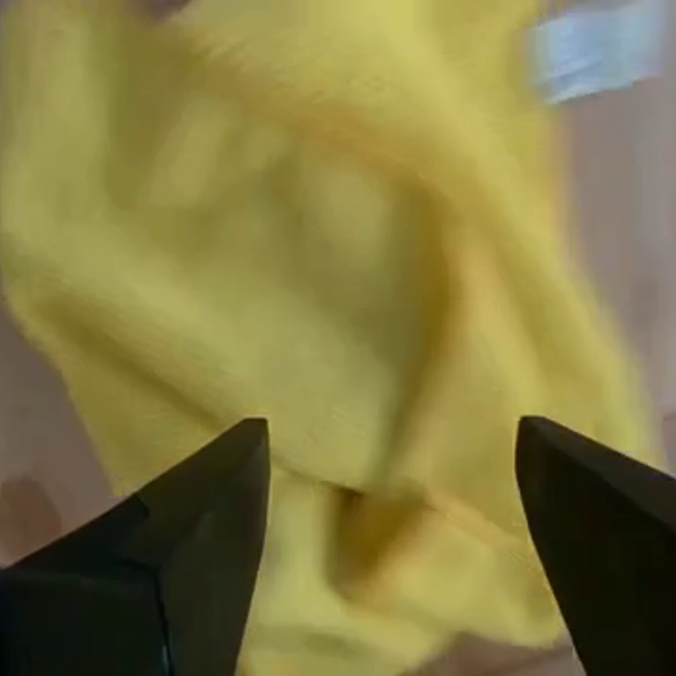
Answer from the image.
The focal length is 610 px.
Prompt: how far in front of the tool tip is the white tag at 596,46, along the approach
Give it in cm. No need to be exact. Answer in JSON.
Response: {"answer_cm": 8}

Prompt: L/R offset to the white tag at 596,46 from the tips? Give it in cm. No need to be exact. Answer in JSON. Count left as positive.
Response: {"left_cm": -6}

